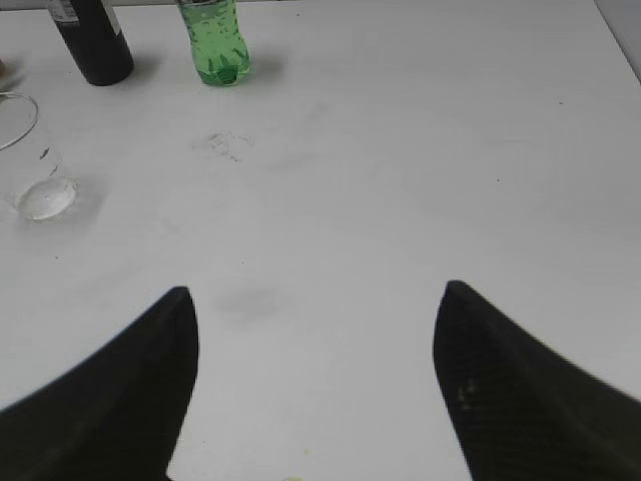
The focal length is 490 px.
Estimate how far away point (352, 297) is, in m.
0.372
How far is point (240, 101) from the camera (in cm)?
52.7
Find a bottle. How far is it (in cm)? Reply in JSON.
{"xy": [87, 25], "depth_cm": 50.6}
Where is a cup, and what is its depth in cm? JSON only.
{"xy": [36, 187], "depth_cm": 41.9}
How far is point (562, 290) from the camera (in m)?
0.365
